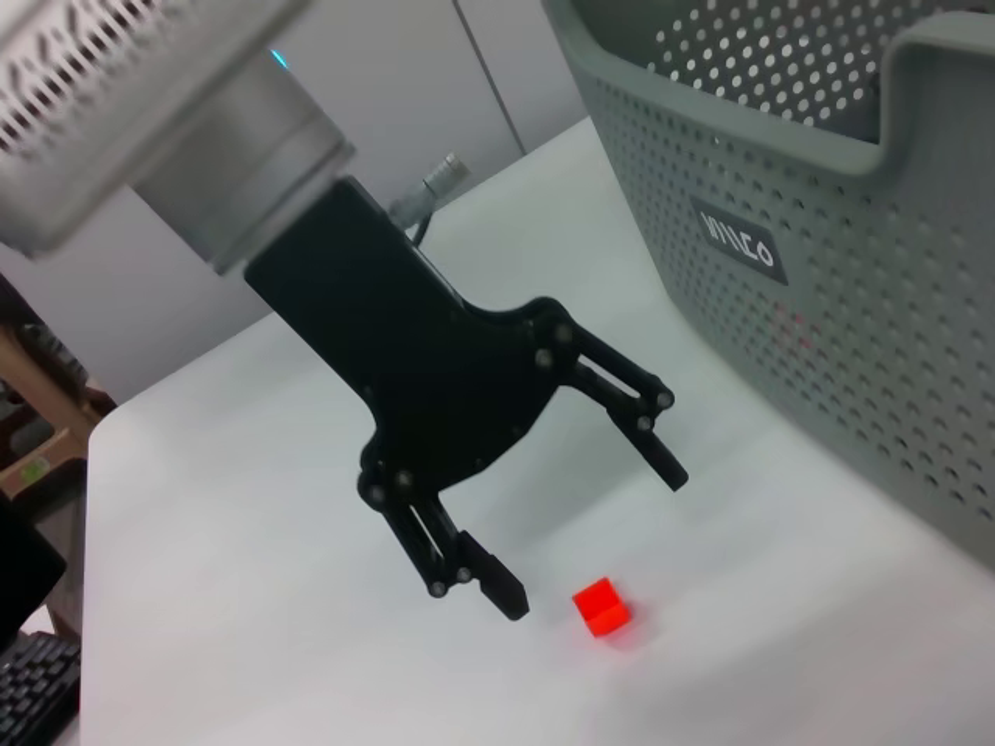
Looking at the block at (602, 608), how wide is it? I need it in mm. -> 16 mm.
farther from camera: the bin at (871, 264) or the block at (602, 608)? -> The block.
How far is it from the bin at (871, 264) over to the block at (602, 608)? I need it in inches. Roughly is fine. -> 6 in.
